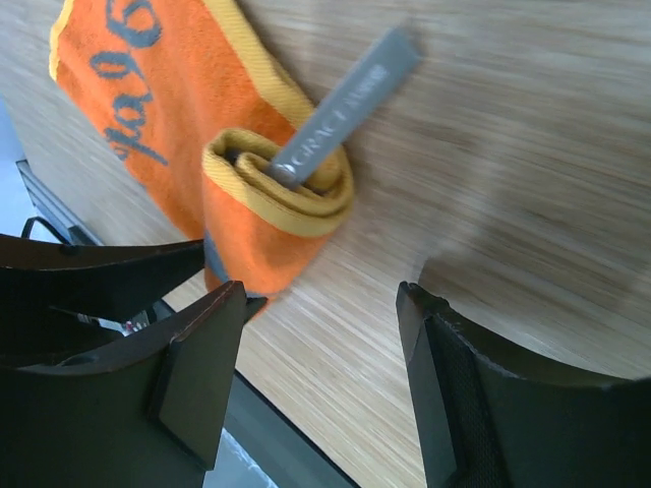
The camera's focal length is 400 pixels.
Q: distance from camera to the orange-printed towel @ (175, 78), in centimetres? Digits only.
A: 18.6
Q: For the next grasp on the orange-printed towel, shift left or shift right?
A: left
